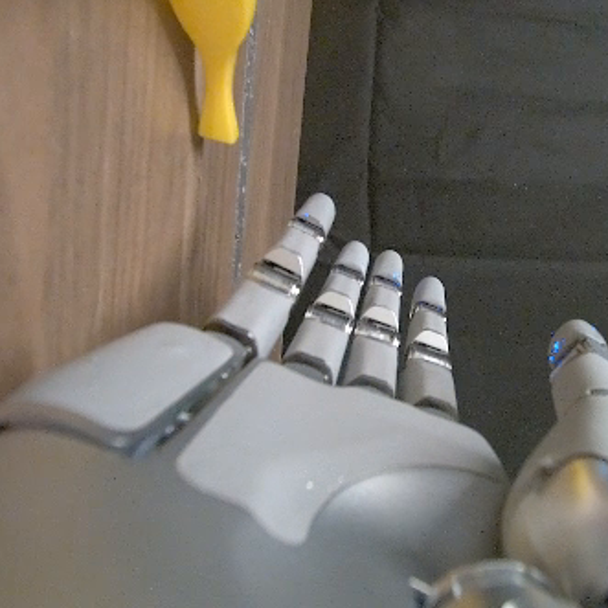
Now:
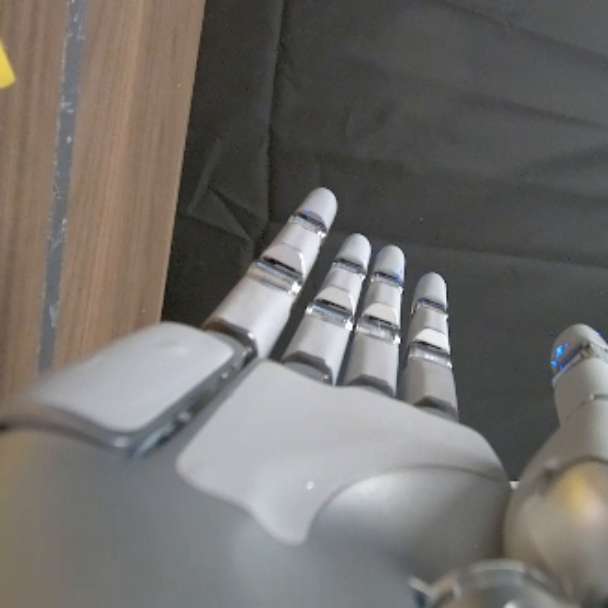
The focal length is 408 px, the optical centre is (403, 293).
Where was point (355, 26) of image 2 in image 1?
[443, 55]
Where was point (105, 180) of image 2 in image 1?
[258, 227]
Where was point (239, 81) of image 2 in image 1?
[340, 124]
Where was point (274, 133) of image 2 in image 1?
[373, 167]
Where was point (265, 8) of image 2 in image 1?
[359, 52]
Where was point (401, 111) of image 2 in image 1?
[492, 128]
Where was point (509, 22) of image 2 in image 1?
[596, 24]
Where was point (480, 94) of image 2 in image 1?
[571, 100]
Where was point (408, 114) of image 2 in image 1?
[500, 131]
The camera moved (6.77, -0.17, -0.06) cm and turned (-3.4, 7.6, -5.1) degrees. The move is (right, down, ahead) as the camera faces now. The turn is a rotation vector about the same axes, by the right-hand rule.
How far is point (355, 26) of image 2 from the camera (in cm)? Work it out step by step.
In image 1: (443, 55)
Lens distortion: small, but non-square pixels can throw off triangulation
Depth by eye ≈ 49.9 cm
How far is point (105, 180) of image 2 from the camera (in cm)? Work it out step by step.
In image 1: (258, 227)
Lens distortion: small, but non-square pixels can throw off triangulation
Depth by eye ≈ 29.3 cm
